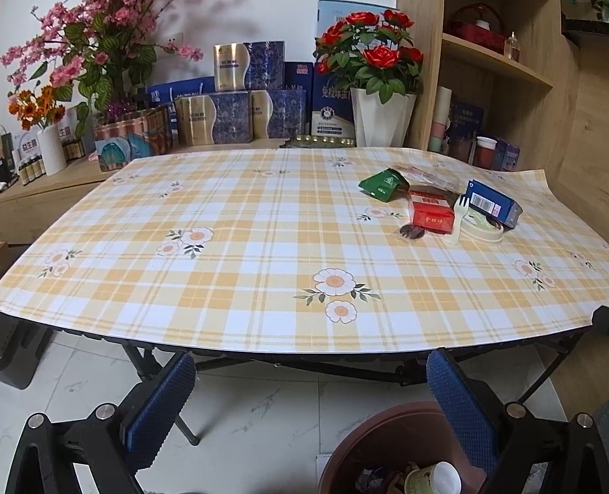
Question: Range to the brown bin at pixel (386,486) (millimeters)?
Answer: roughly 308 millimeters

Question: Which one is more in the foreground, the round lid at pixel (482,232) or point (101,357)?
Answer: the round lid at pixel (482,232)

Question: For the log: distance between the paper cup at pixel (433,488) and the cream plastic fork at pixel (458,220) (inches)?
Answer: roughly 15.6 inches

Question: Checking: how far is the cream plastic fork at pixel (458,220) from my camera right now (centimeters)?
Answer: roughly 36.2 centimeters

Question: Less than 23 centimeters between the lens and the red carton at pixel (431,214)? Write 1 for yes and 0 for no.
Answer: 0

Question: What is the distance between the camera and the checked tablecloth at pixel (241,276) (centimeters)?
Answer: roughly 27.1 centimeters

